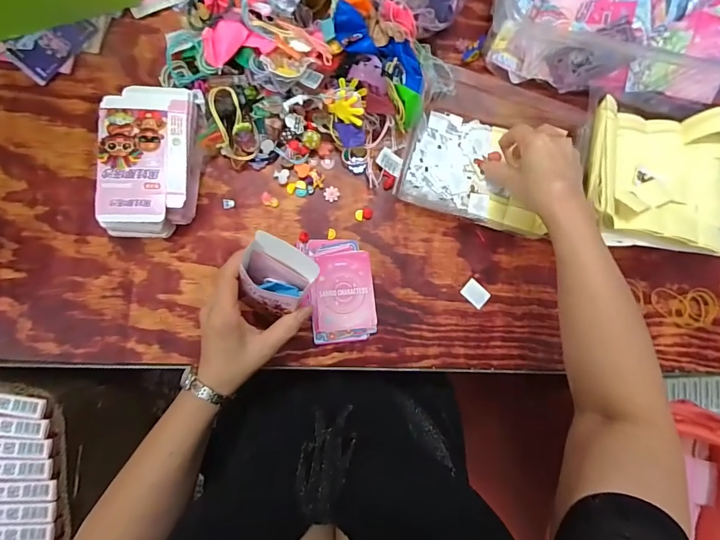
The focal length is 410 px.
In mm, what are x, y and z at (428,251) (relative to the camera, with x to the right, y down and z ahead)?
(84, -22, 497)

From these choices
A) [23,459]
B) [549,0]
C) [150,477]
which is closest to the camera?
[150,477]

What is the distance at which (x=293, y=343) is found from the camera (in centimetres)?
48.0

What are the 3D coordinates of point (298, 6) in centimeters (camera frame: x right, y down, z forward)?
(-6.8, -29.0, 44.6)

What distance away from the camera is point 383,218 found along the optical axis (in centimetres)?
50.5

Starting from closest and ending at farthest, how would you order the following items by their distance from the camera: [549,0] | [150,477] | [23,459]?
[150,477] → [23,459] → [549,0]

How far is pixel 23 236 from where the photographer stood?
0.455 meters

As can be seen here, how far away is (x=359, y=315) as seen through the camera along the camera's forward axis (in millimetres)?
472

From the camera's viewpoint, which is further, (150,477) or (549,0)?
(549,0)

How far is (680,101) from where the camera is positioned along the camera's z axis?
509 mm

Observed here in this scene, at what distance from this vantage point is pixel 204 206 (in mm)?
476

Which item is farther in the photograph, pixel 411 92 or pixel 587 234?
pixel 411 92

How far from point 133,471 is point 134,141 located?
32.4cm

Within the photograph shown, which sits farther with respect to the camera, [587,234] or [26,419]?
[26,419]

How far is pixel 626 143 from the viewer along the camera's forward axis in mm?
481

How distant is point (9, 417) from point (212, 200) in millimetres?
317

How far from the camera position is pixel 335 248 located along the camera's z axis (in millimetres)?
482

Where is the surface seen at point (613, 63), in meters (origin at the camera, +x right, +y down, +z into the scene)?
(0.292, -0.238, 0.468)

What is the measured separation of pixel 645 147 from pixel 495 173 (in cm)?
17.3

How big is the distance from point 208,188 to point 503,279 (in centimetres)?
37.4

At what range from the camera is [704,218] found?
453 mm

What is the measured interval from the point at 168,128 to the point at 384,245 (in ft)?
0.881

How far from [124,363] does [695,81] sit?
0.735 metres
